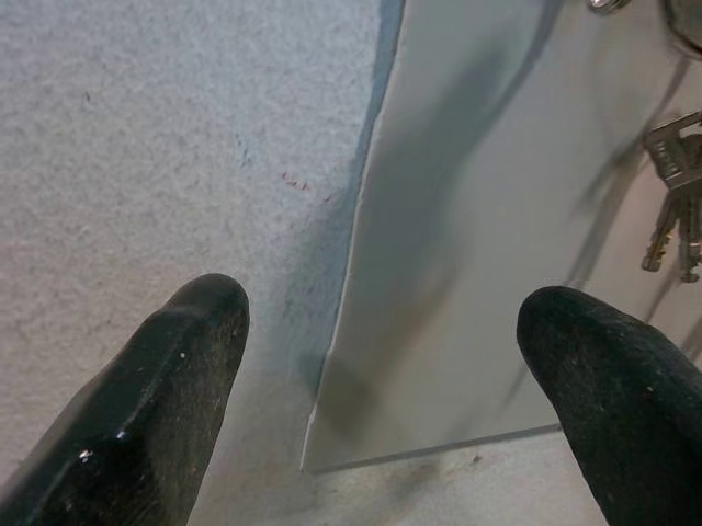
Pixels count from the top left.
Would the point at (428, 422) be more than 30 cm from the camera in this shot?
no
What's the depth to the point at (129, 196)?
around 10.9 cm
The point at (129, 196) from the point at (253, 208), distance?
around 3.1 cm
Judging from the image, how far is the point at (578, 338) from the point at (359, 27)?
around 8.9 cm
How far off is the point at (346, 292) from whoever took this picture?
around 14.6 cm
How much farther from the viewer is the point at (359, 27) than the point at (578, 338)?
around 3.1 cm
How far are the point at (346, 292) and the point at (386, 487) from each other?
around 11.3 cm
